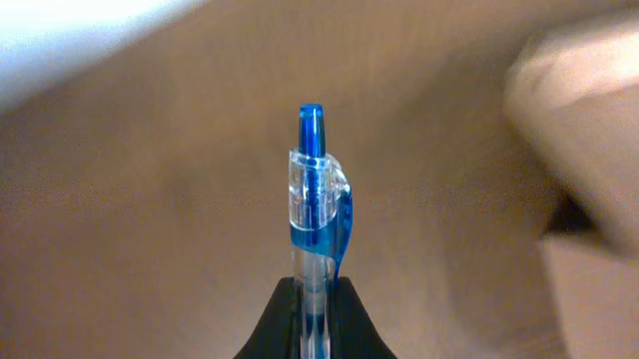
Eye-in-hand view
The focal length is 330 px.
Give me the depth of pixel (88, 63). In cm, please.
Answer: 32.9 cm
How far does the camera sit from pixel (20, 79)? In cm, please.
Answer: 32.6 cm
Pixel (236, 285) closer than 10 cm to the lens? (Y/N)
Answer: N
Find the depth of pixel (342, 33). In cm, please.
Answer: 28.8 cm
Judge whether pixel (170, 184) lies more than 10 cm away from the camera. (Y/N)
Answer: Y
